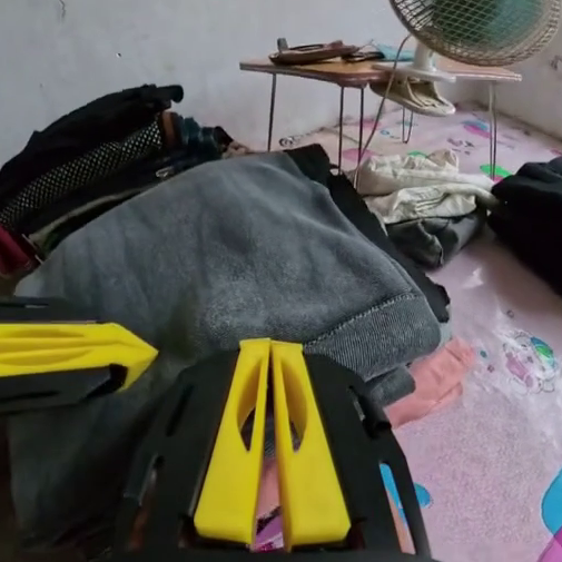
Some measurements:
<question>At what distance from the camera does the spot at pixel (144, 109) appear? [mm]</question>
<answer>It's roughly 635 mm from the lens.</answer>
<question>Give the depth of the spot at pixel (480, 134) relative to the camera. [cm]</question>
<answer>170 cm, roughly.</answer>
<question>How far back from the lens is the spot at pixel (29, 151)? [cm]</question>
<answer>The depth is 59 cm.</answer>
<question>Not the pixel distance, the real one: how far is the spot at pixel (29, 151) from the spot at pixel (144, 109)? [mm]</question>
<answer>Looks like 302 mm.</answer>
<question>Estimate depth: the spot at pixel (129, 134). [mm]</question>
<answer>Depth: 653 mm.</answer>
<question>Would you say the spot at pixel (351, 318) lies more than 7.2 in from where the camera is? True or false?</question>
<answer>true</answer>
